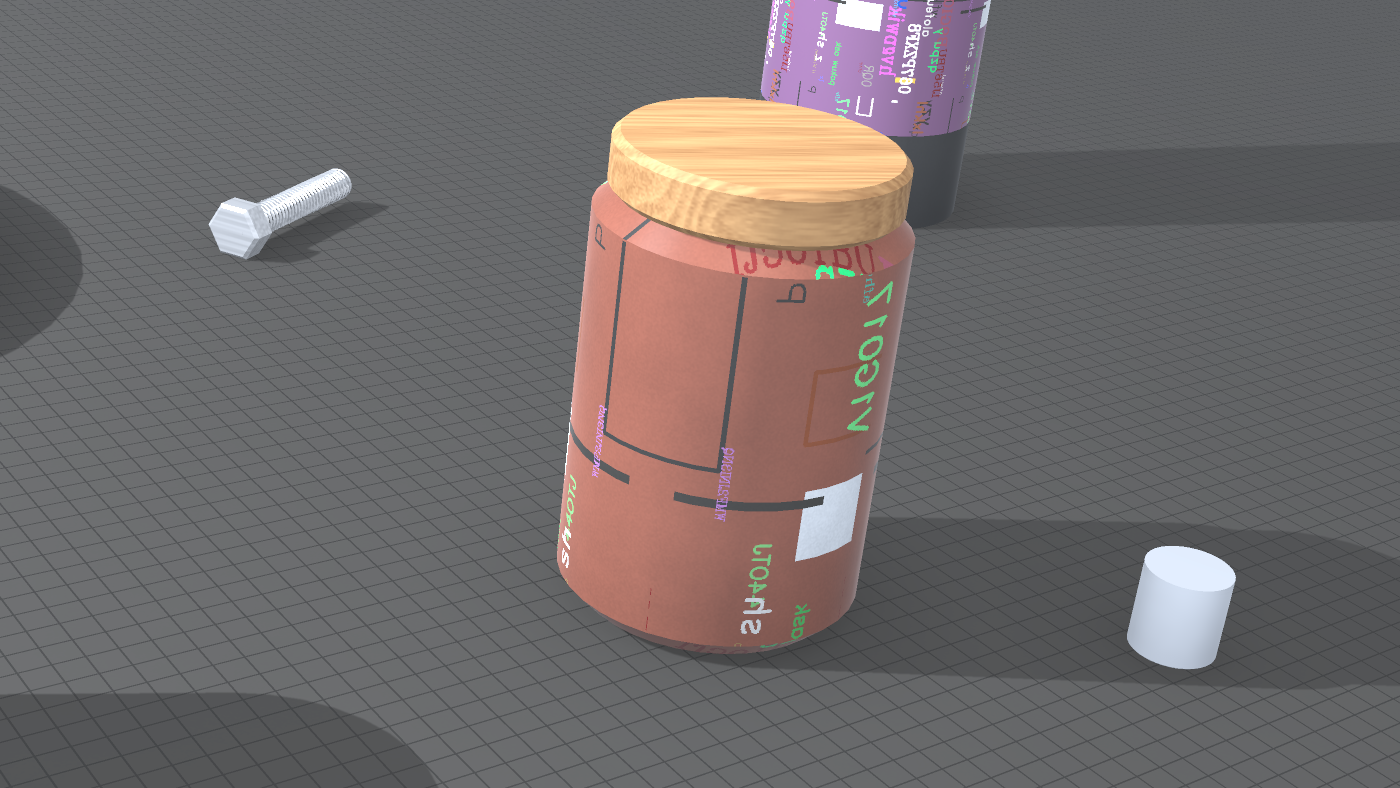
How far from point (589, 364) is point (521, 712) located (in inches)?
3.46

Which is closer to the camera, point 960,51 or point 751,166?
point 751,166

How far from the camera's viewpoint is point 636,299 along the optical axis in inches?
19.60

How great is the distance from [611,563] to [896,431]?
170 millimetres

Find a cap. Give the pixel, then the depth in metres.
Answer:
[1180, 607], 0.547 metres

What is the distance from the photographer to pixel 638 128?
0.511 metres

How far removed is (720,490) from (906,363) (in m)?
0.227

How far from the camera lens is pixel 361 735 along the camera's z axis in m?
0.483

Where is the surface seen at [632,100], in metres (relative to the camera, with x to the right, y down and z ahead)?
(-0.032, -0.137, 0.969)

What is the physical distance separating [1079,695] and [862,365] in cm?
10.7

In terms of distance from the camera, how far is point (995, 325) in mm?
764

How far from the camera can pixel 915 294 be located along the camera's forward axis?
0.783m

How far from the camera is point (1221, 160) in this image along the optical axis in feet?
3.254

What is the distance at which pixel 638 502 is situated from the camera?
51.6cm

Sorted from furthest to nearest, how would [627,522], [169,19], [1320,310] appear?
[169,19]
[1320,310]
[627,522]

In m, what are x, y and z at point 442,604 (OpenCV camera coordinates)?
(-0.067, 0.055, 0.541)

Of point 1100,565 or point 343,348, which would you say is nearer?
point 1100,565

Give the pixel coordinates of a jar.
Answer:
(733, 371)

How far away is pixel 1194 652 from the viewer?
1.811 feet
